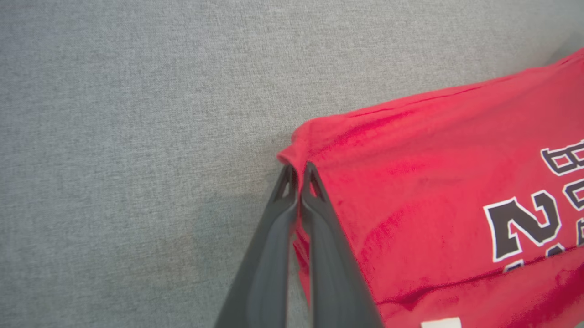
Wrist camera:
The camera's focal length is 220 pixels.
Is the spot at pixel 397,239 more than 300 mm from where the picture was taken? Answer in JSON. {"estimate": false}
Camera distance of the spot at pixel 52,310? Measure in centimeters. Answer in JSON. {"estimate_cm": 11}
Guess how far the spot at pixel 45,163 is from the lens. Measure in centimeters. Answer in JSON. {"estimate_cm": 12}
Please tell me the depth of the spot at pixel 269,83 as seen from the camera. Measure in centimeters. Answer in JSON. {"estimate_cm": 15}
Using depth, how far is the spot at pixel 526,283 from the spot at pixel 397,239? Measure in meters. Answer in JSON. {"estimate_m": 0.11}
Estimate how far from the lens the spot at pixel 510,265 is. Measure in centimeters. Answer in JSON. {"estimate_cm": 16}
